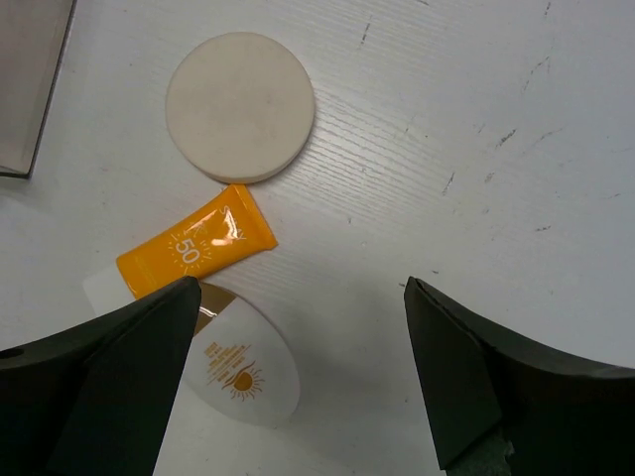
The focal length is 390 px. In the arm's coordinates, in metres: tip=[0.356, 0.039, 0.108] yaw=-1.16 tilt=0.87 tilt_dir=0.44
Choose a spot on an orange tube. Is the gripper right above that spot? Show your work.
Orange tube: pixel (228, 230)
Spot straight below the gripper: (313, 267)
Gap right in the picture ≈ -0.050 m
Gap up in the picture ≈ 0.022 m
Picture right, in the arm's axes = (cos(yaw), sin(yaw)) = (cos(-1.16), sin(-1.16)) = (0.399, -0.917)
Picture up, in the arm's axes = (-sin(yaw), cos(yaw)) = (0.917, 0.399)
Move = gap right × picture right + gap up × picture up = -0.050 × (0.399, -0.917) + 0.022 × (0.917, 0.399) = (0.000, 0.055) m
New position = tip + move = (0.356, 0.039) + (0.000, 0.055) = (0.356, 0.094) m
Length of the move = √(0.000² + 0.055²) = 0.055 m
Lined up (within 0.02 m)? 0.055 ≥ 0.02, so no
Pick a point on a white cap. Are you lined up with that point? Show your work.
White cap: pixel (106, 290)
Spot straight below the gripper: (313, 267)
Gap right in the picture ≈ -0.122 m
Gap up in the picture ≈ -0.015 m
Picture right, in the arm's axes = (cos(yaw), sin(yaw)) = (cos(-1.16), sin(-1.16)) = (0.399, -0.917)
Picture up, in the arm's axes = (-sin(yaw), cos(yaw)) = (0.917, 0.399)
Move = gap right × picture right + gap up × picture up = -0.122 × (0.399, -0.917) + (-0.015) × (0.917, 0.399) = (-0.062, 0.106) m
New position = tip + move = (0.356, 0.039) + (-0.062, 0.106) = (0.294, 0.145) m
Length of the move = √((-0.062)² + 0.106²) = 0.123 m
Lined up (within 0.02 m)? 0.123 ≥ 0.02, so no
